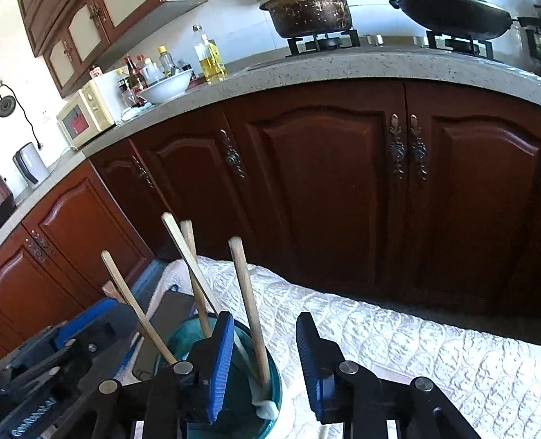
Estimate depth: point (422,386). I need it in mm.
59 millimetres.
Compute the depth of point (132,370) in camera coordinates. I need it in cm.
Depth: 29.3 centimetres.
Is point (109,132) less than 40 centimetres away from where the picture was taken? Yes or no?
No.
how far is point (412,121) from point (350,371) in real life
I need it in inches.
Straight line: 18.2 inches.
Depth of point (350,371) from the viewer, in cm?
Depth: 7.1 centimetres.
